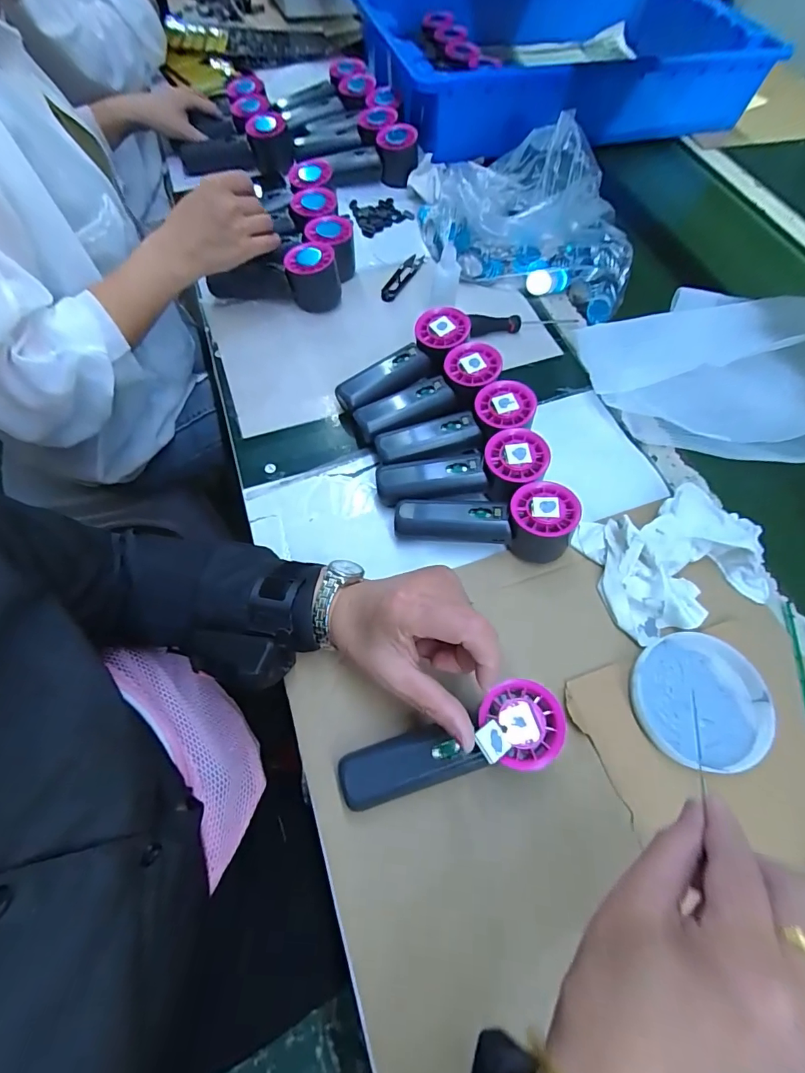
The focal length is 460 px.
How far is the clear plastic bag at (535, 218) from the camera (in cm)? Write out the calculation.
Edge pixels: (538, 128), (605, 323)
Actual size: about 26.1 cm
Apparent size = sqrt((605 - 538)^2 + (323 - 128)^2) = 206 px
Depth = focal length * actual size / apparent size = 460 * 26.1 / 206 = 58.3 cm
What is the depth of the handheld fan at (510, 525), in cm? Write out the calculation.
Edge pixels: (393, 522), (580, 522)
Actual size: about 16.6 cm
Apparent size = 580 - 393 = 187 px
Depth = focal length * actual size / apparent size = 460 * 16.6 / 187 = 40.8 cm
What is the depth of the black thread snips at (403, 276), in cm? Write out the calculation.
Edge pixels: (423, 255), (384, 302)
Actual size: about 7.8 cm
Apparent size = sqrt((423 - 384)^2 + (302 - 255)^2) = 61 px
Depth = focal length * actual size / apparent size = 460 * 7.8 / 61 = 58.8 cm
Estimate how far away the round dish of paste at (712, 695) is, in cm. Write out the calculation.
Edge pixels: (631, 703), (772, 703)
Actual size: about 11.1 cm
Apparent size = 772 - 631 = 141 px
Depth = focal length * actual size / apparent size = 460 * 11.1 / 141 = 36.2 cm
